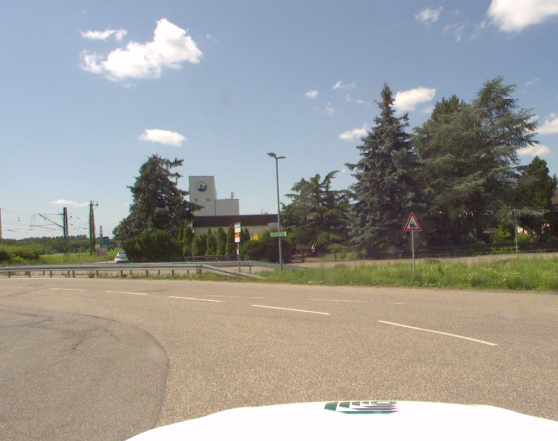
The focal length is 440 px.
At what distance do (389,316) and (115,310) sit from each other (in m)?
7.36

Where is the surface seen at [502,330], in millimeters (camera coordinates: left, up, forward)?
(-3940, -1899, 7195)

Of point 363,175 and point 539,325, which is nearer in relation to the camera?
point 539,325

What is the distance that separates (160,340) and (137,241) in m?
32.5

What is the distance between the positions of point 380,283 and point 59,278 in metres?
21.3

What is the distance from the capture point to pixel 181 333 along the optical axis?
8268 mm

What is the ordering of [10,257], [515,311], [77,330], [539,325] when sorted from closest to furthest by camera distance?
[539,325] → [515,311] → [77,330] → [10,257]

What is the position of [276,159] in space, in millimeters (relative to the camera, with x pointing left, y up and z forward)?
(-52, 3017, 22762)

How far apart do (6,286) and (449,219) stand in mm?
33014

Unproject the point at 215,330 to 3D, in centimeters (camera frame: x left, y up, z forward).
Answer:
(108, -199, 843)

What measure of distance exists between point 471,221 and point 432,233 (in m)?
9.80

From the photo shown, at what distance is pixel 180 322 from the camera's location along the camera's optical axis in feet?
31.9

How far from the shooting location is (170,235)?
39897mm

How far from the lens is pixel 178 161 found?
148ft

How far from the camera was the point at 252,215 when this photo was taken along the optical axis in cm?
4564

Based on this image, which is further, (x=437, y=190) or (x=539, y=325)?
(x=437, y=190)

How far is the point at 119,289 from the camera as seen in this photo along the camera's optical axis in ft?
67.3

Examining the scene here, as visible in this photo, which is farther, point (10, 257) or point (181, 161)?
point (10, 257)

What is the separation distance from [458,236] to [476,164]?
8.62m

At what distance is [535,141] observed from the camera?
129 feet

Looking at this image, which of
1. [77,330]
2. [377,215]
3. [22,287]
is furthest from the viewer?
[377,215]

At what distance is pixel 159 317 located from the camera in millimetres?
10769

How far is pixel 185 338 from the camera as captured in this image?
7.82 metres
